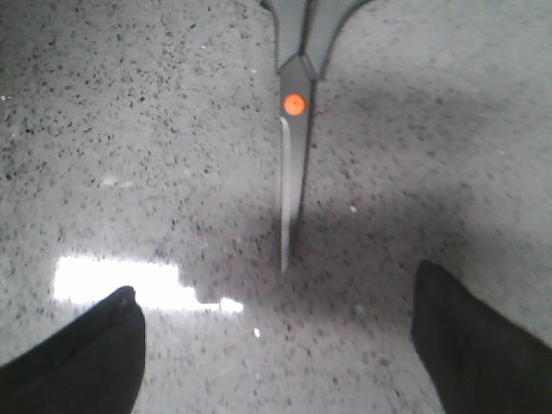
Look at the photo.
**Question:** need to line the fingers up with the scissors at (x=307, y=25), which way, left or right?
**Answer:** right

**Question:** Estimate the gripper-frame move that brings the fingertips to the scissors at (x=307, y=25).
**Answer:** right: 1.3cm, up: 7.6cm, forward: 12.6cm

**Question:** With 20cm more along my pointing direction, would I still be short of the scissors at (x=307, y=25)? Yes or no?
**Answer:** no

